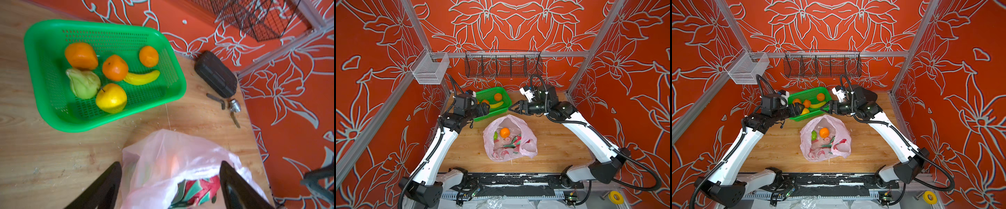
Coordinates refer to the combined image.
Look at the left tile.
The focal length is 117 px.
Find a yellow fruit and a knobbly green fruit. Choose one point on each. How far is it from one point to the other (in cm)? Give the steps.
Yellow fruit: pixel (111, 98), depth ≈ 30.3 cm
Knobbly green fruit: pixel (83, 84), depth ≈ 29.6 cm
Gap across the image ≈ 7.4 cm
Depth gap = 30.3 - 29.6 = 0.7 cm
Total distance = sqrt(gap across the image^2 + depth gap^2) = sqrt(7.4^2 + 0.7^2) = 7.4 cm
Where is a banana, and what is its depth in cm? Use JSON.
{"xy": [142, 78], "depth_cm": 41.4}
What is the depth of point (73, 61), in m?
0.310
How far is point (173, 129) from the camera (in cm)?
44.6
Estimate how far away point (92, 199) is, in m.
0.062
